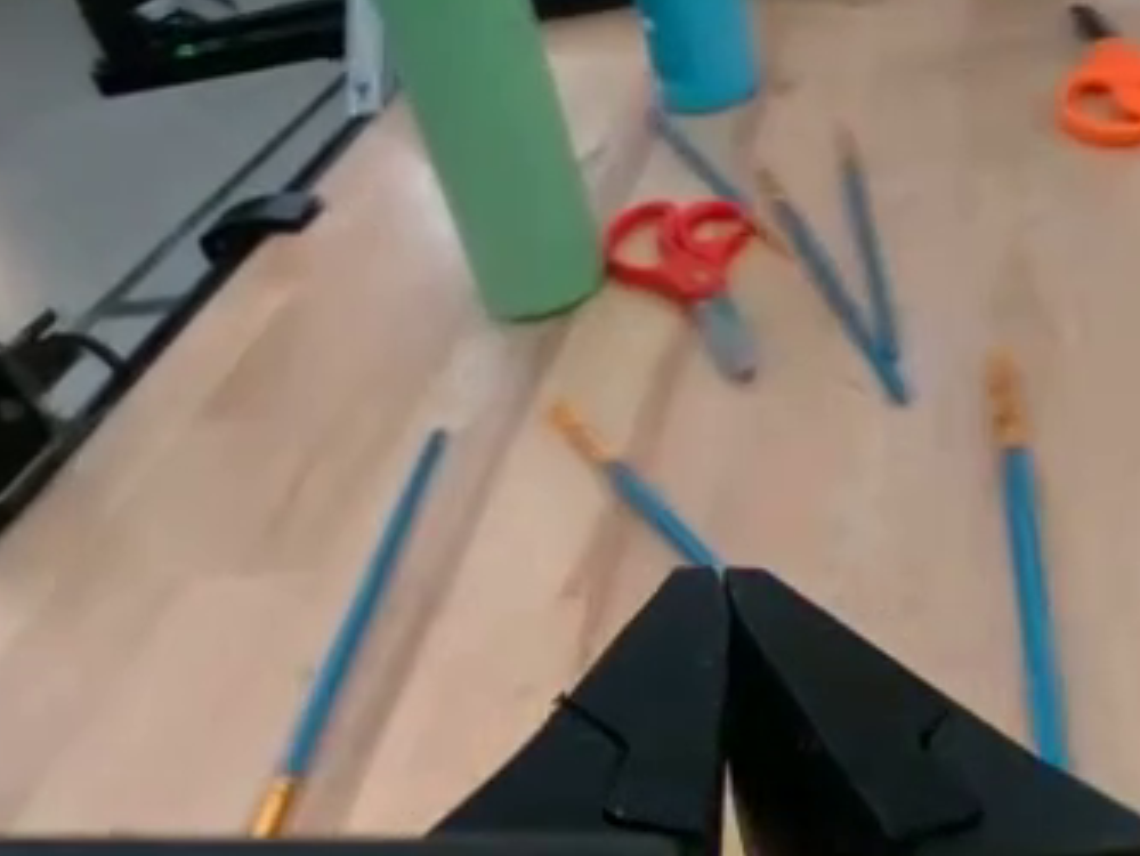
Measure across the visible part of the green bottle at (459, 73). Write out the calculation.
Physical size ~ 4.6 cm
Edges: (408, 91), (541, 47)
Size in the image = sqrt((541 - 408)**2 + (91 - 47)**2) = 140 px
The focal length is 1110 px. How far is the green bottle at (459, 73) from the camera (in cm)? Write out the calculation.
Distance from the camera = focal length * physical size / size in the image = 1110 * 4.6 / 140 = 36.5 cm
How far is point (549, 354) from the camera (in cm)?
38.9
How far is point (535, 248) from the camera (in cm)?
39.3
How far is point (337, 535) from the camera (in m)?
0.339
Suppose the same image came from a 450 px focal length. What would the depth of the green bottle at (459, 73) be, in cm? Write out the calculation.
Distance from the camera = focal length * physical size / size in the image = 450 * 4.6 / 140 = 14.8 cm
